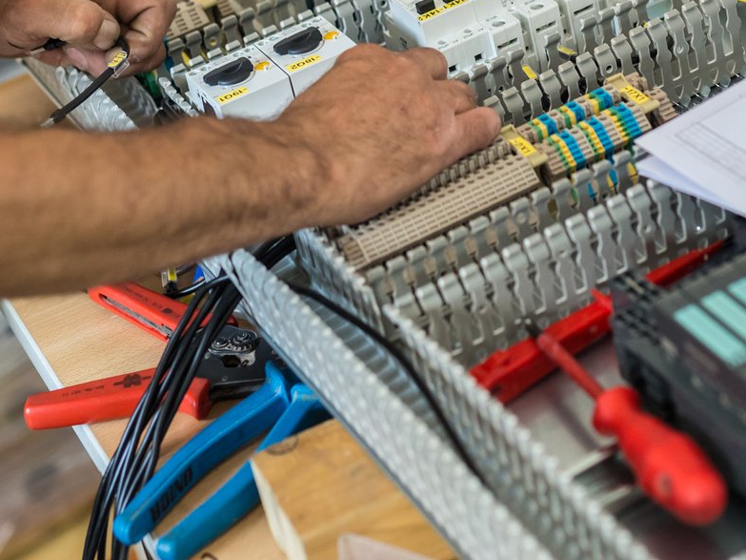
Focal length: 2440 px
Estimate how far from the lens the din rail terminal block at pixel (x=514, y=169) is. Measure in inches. Approximately 40.9 in
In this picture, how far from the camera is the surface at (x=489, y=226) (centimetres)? Approximately 101.7 cm
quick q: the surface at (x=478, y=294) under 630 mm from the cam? No
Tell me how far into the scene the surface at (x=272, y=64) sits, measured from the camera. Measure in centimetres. Approximately 111.0 cm
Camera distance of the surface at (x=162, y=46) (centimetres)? Approximately 116.2 cm
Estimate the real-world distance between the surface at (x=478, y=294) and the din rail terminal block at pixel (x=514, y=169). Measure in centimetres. Approximately 6.8 cm
